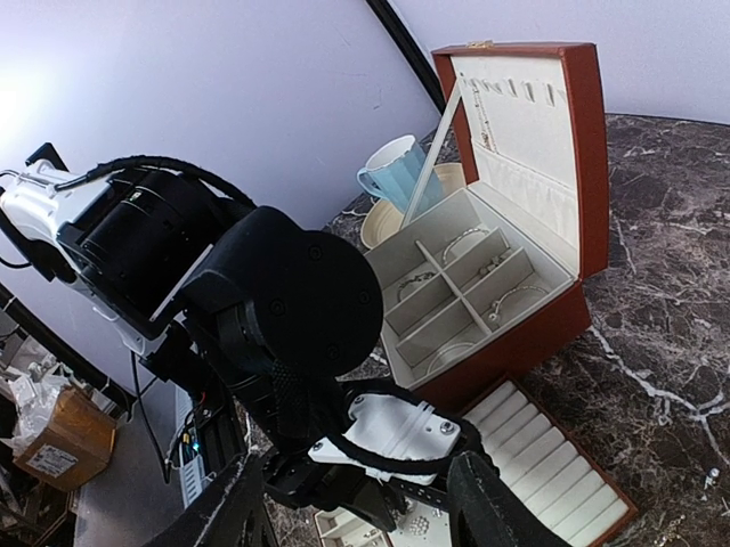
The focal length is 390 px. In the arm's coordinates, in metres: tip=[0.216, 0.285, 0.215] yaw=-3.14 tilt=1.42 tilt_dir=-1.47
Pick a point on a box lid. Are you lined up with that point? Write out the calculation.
Box lid: at (528, 119)
Going straight down, the gripper lands: below the image
Offset right in the image ~ 0.138 m
Offset up in the image ~ 0.262 m
Image right, in the arm's axes = (cos(yaw), sin(yaw)) = (cos(-3.14), sin(-3.14)) = (-1.000, -0.002)
Image up, in the arm's axes = (-sin(yaw), cos(yaw)) = (0.002, -1.000)
Move = offset right * image right + offset up * image up = 0.138 * (-1.000, -0.002) + 0.262 * (0.002, -1.000) = (-0.137, -0.262) m
New position = tip + move = (0.216, 0.285) + (-0.137, -0.262) = (0.079, 0.023) m
Length of the move = sqrt((-0.137)**2 + (-0.262)**2) = 0.296 m
Lined up (within 0.02 m)? 0.296 >= 0.02, so no
